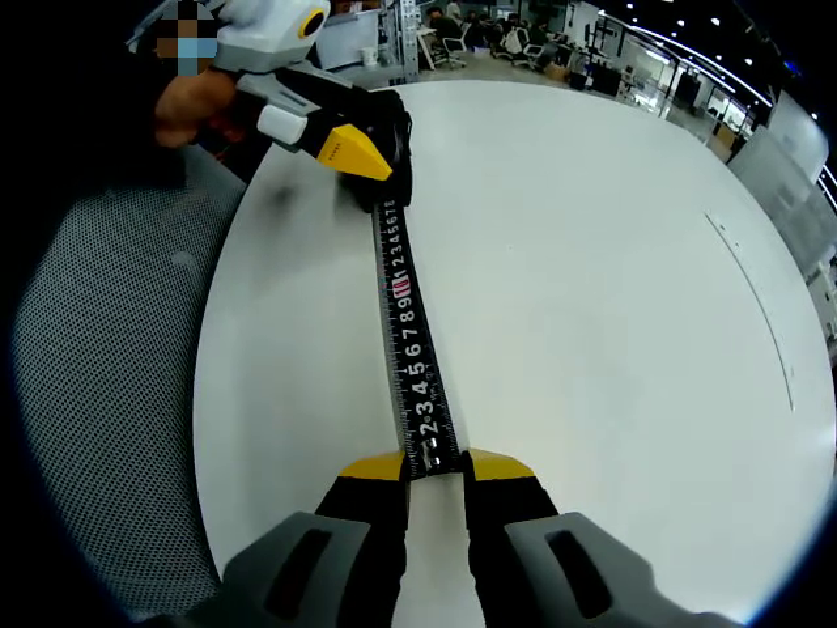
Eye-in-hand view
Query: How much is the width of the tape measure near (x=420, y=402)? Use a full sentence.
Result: Width-wise, the tape measure near (x=420, y=402) comes in at 2.4 cm.
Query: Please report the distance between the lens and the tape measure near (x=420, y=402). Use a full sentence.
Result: The tape measure near (x=420, y=402) sits 12.4 cm from the camera.
